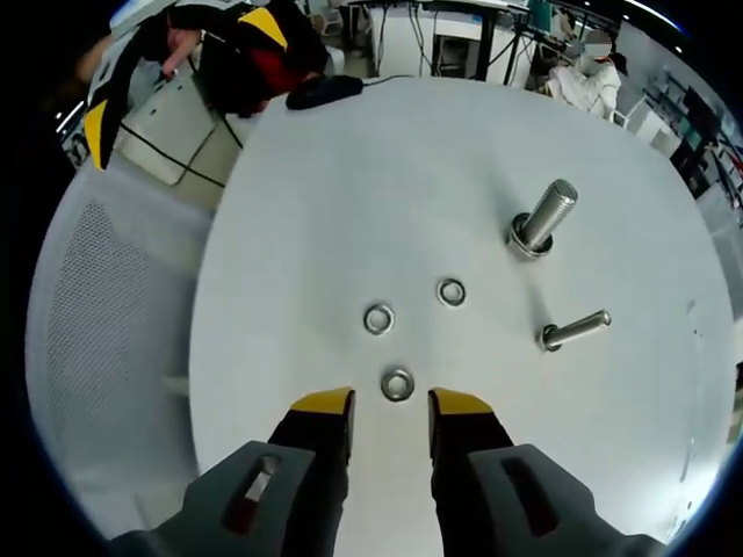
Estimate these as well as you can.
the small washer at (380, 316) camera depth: 15.3cm.
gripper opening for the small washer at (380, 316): 2.0cm.
